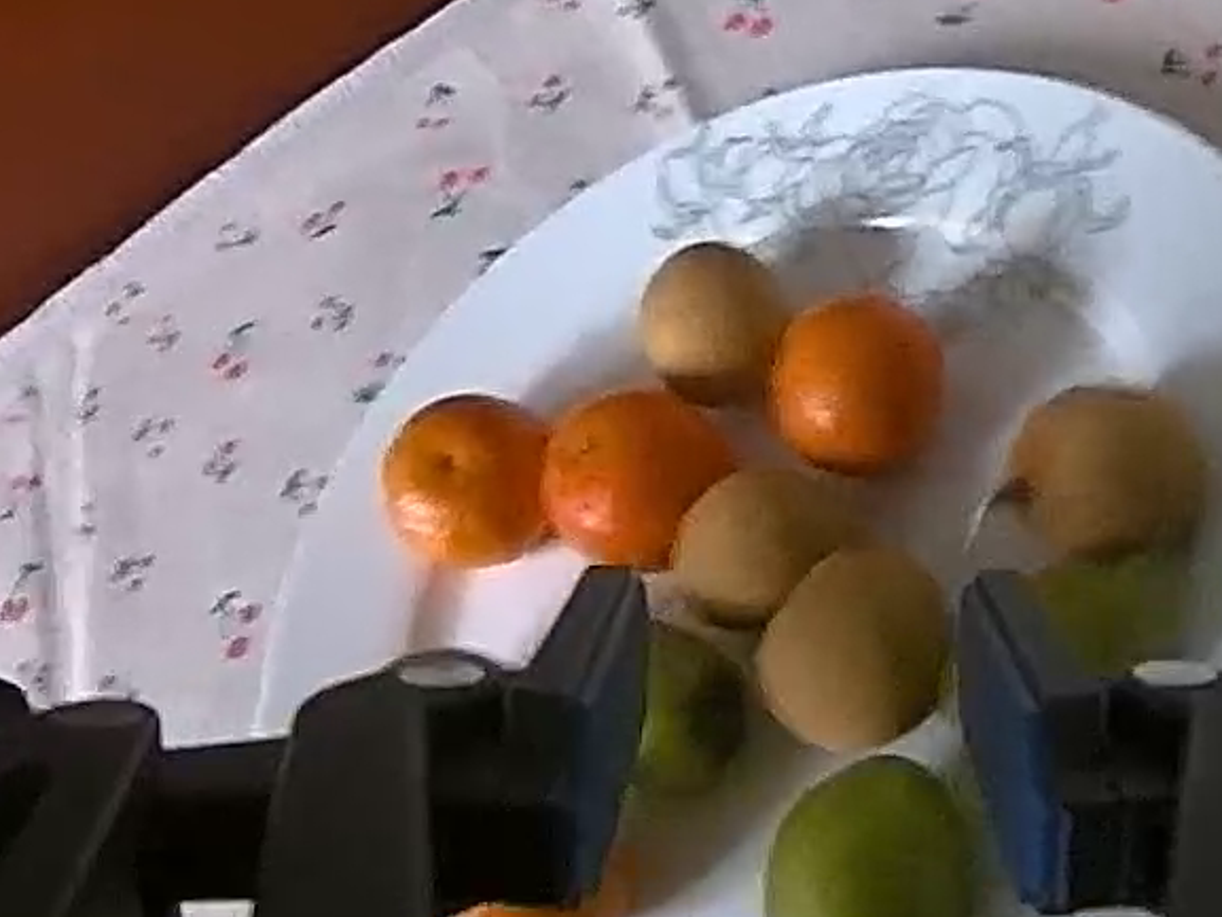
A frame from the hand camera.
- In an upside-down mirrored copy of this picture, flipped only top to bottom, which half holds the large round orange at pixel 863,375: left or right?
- right
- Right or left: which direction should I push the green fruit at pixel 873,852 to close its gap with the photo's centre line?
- left
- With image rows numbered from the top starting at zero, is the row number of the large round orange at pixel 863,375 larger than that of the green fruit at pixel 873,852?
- no
